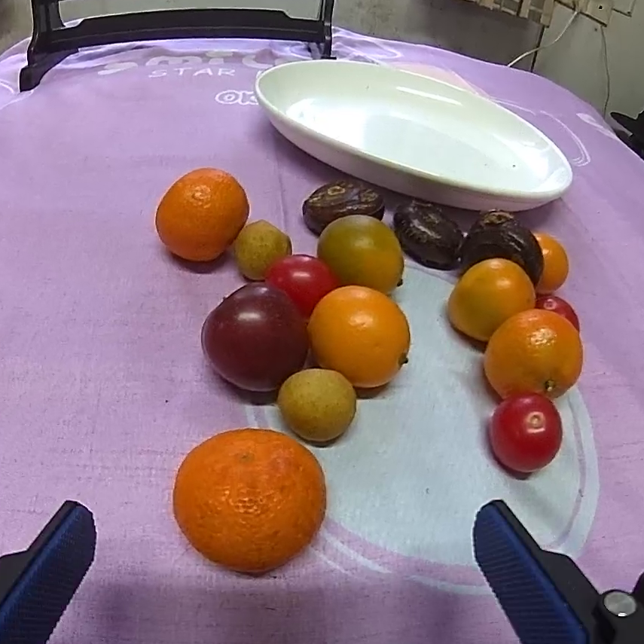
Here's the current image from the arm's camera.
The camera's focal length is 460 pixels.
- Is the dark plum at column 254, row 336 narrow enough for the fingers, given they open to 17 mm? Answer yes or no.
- no
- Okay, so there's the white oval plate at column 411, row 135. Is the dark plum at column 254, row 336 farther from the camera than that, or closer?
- closer
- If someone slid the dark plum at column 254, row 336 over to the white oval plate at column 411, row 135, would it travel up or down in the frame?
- up
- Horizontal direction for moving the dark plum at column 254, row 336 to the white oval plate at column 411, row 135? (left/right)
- right
